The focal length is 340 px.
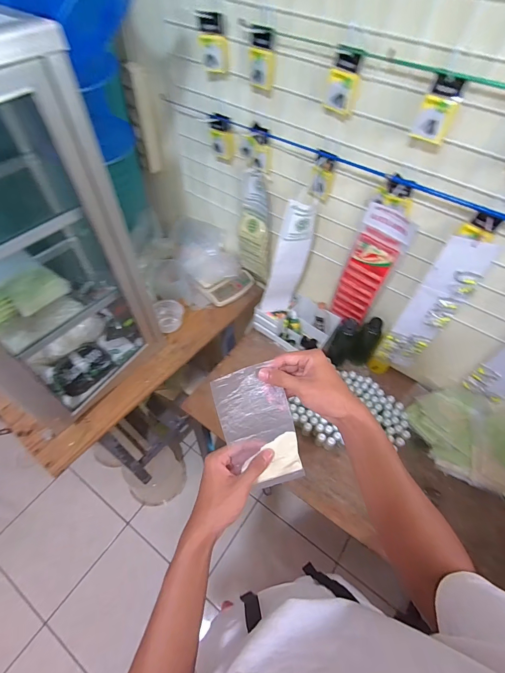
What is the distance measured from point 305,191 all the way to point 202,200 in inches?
15.75

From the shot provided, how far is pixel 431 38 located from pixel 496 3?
0.259 feet

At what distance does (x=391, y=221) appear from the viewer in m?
0.722

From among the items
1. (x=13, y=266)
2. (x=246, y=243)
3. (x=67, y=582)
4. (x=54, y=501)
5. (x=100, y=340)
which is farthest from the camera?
(x=54, y=501)

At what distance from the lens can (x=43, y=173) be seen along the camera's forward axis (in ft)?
2.340

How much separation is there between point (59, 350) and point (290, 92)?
0.774 meters

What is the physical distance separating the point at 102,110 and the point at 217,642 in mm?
990

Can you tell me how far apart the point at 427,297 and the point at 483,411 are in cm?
44.7

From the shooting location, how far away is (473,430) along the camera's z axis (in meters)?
0.910

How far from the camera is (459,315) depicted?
30.07 inches

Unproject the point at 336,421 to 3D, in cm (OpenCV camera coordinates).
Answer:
(11.7, 11.9, 46.6)

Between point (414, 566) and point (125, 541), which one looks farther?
point (125, 541)

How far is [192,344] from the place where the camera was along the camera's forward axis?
98.3 centimetres

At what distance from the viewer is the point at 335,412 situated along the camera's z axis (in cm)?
43.6

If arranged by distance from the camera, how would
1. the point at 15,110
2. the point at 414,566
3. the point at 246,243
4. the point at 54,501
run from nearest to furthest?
the point at 414,566 → the point at 15,110 → the point at 246,243 → the point at 54,501

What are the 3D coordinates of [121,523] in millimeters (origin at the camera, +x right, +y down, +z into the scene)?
(-547, 784, 1401)

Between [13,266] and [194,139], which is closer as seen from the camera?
[13,266]

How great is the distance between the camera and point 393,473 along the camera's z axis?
43.0cm

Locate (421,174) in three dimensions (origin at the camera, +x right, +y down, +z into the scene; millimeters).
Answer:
(321, -309, 639)

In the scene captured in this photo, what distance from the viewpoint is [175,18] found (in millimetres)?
716

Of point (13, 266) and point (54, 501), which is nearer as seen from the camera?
point (13, 266)

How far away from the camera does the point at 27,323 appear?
740 mm

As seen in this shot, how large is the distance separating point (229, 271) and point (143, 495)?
1.005m
